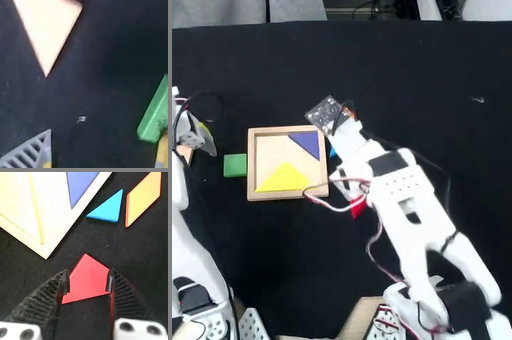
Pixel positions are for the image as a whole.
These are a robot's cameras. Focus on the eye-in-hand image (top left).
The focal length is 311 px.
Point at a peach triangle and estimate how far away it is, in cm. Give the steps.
Pixel: (43, 13)
Edge pixels: (21, 22), (74, 0)
Size in the image = sqrt((74 - 21)^2 + (22 - 0)^2) = 57 px
Real size: about 2.3 cm
Depth = focal length * real size / size in the image = 311 * 2.3 / 57 = 12.5 cm
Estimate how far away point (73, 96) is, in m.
0.148
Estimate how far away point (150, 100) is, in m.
0.152
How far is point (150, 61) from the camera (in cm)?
14.5
